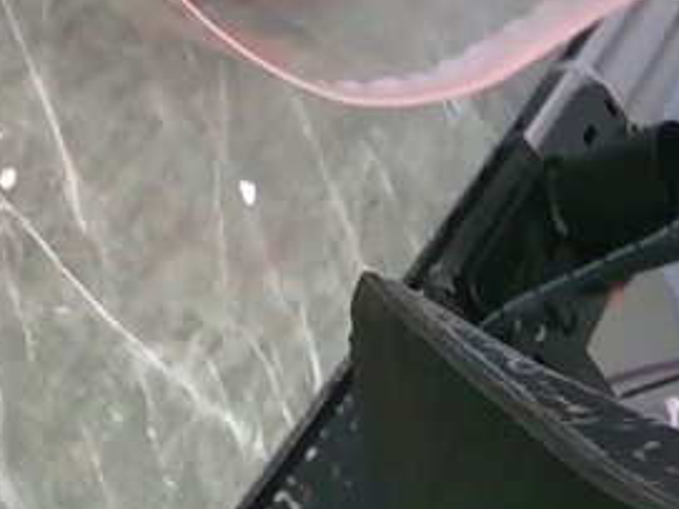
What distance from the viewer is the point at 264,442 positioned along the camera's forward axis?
0.389m

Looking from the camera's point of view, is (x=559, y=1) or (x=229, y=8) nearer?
(x=559, y=1)

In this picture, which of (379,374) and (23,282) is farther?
(23,282)

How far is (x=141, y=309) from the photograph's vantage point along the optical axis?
14.43 inches

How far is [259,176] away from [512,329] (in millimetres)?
136

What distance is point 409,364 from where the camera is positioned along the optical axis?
0.420ft

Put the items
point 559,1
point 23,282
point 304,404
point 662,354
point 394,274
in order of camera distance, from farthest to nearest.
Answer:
1. point 662,354
2. point 394,274
3. point 304,404
4. point 559,1
5. point 23,282

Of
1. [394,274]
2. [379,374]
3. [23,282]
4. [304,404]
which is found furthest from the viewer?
[394,274]

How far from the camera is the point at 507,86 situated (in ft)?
1.906

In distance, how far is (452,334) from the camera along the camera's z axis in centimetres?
12.2

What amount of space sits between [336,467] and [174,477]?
74mm

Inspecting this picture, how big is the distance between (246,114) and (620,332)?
0.777 feet

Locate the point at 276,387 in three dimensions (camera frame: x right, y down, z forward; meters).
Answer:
(-0.024, 0.048, 0.402)

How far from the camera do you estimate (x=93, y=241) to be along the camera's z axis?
36.0 centimetres

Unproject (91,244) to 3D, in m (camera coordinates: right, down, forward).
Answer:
(-0.083, -0.003, 0.358)

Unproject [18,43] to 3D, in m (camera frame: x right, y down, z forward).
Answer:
(-0.110, -0.073, 0.361)

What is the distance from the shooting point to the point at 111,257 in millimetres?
364

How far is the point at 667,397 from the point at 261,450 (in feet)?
0.858

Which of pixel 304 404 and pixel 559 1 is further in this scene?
pixel 304 404

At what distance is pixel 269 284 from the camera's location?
41.5 cm

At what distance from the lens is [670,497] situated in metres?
0.084

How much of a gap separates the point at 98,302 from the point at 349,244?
5.14 inches
